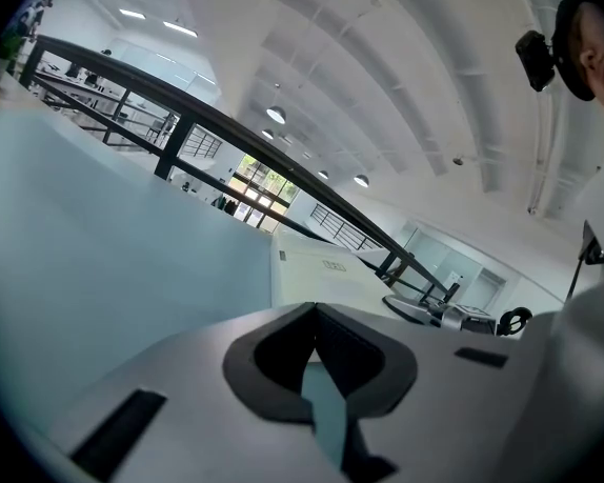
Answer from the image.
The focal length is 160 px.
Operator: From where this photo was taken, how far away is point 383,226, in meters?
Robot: Point 383,226 sits about 4.591 meters away.
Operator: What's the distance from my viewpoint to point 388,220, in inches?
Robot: Around 176.2 inches.
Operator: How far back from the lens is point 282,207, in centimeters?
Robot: Looks like 718.4 centimeters.
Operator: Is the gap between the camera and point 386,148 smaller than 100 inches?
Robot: nope
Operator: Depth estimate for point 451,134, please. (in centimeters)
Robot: Point 451,134 sits about 190.2 centimeters away.
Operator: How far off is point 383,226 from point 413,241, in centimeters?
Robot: ~151.3 centimeters
